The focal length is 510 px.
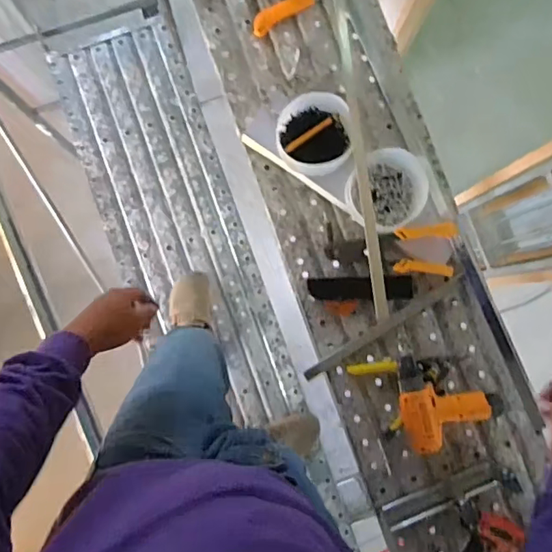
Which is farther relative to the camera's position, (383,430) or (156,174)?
(156,174)

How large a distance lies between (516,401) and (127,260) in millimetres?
1050

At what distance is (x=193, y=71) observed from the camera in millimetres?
1529

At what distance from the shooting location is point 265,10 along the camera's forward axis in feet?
3.470

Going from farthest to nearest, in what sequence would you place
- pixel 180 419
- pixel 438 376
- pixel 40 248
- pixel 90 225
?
pixel 90 225
pixel 40 248
pixel 438 376
pixel 180 419

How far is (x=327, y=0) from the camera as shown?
1098mm

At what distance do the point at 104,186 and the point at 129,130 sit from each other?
7.11 inches

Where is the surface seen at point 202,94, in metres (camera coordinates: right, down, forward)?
(-0.219, -0.538, 1.517)

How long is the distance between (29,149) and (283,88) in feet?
4.016

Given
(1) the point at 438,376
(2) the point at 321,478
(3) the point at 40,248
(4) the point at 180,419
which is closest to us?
(4) the point at 180,419

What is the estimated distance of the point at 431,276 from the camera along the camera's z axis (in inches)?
41.74

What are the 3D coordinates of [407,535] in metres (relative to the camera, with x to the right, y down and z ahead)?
(0.271, 0.533, 1.054)

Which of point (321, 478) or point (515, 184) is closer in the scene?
point (321, 478)

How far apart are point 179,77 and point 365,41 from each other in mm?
648

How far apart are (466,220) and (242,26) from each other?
1.332 m

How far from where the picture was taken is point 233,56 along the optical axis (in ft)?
3.567

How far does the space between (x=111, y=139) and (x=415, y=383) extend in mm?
1086

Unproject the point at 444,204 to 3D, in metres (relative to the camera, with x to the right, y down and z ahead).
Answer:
(0.344, -0.147, 1.048)

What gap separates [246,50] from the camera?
1.093m

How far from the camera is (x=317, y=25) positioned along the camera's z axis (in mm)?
1104

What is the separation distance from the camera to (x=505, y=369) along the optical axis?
1.044m

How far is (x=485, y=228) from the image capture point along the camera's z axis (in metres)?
2.191

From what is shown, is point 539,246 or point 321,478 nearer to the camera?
point 321,478
